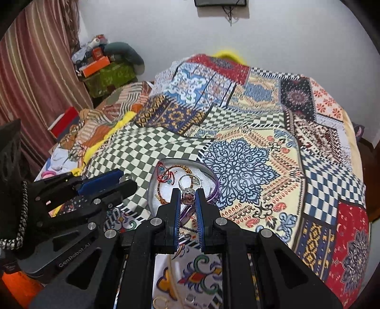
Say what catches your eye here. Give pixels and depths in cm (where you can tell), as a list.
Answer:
- stone-set ring (188, 193)
- green container (111, 77): 117.9 cm

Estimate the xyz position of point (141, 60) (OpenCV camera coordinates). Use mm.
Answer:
(-480, -1055, 1306)

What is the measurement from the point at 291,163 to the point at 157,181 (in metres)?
0.208

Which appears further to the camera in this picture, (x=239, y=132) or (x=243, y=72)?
(x=243, y=72)

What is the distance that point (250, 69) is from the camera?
1.772ft

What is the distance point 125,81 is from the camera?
53.73 inches

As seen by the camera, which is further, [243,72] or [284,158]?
[243,72]

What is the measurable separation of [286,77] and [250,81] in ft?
0.613

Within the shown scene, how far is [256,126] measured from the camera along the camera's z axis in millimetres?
278

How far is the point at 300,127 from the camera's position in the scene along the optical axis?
0.872ft

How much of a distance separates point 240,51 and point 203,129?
109.1 centimetres

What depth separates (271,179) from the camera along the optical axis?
0.606 feet

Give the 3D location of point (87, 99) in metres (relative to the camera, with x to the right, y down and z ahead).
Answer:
(-1.157, -0.685, 1.358)

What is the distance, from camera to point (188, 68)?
1.477 ft

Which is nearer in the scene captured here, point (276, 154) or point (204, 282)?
point (204, 282)

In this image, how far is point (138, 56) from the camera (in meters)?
1.237

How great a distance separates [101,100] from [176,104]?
57.10 inches

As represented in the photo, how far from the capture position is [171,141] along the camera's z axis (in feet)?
1.013
